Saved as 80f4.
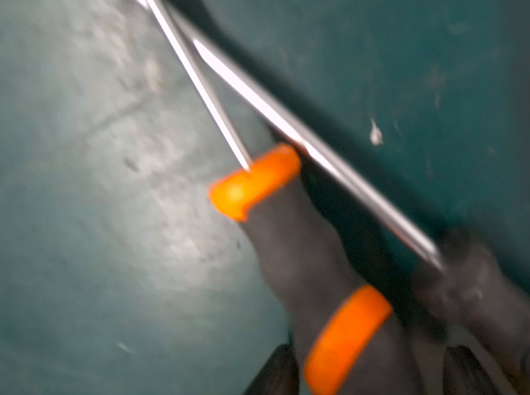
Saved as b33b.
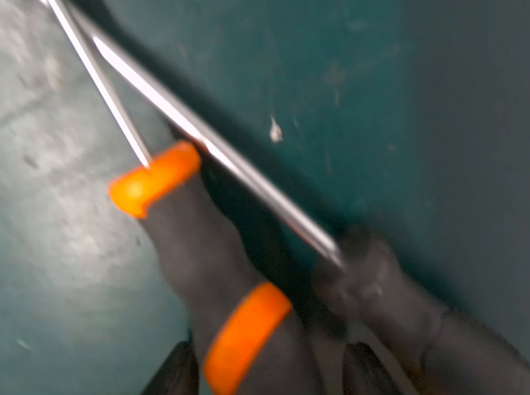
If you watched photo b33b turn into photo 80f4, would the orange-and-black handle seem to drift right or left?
right
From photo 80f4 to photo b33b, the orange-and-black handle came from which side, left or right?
right
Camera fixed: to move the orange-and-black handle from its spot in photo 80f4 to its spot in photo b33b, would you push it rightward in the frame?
no
